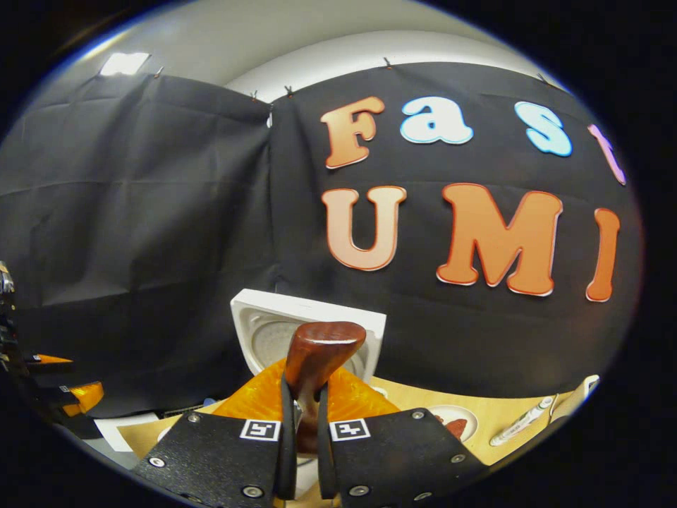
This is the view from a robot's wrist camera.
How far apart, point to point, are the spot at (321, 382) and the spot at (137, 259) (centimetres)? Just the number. 78.1
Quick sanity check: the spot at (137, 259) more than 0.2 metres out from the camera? Yes.
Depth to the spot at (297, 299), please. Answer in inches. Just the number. 11.9
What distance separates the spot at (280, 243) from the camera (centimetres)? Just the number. 100.2
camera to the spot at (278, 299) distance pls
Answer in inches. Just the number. 11.9
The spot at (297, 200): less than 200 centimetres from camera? Yes.
